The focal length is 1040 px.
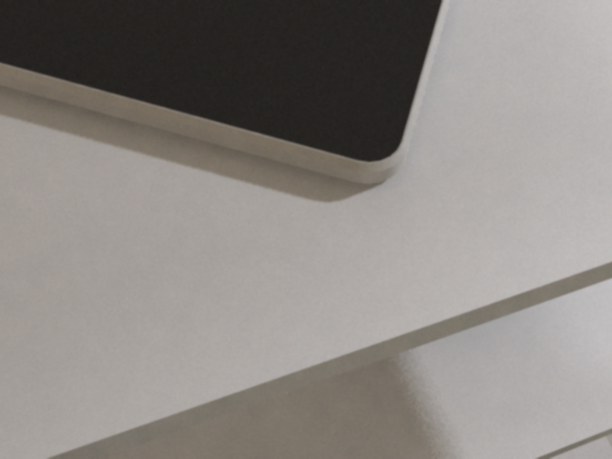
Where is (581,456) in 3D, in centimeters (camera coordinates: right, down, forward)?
(16.6, 13.7, 62.4)

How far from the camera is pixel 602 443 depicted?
62.8 centimetres

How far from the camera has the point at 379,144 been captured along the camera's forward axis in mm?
247

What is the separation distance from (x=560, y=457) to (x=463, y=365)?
218mm

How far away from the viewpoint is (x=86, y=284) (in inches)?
9.19

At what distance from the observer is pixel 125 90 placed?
0.25 m

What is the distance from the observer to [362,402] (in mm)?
428

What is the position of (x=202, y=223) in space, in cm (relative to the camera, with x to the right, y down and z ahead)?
(-2.4, -0.1, 24.3)

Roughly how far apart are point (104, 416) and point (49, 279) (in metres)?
0.04

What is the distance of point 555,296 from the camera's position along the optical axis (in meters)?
0.25

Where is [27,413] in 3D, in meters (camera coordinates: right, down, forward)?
(-0.058, 0.038, 0.218)

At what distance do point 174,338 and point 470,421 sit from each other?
22.7cm

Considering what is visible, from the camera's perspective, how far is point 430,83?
0.27 meters

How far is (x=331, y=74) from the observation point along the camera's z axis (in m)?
0.26

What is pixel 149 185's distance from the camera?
0.811ft
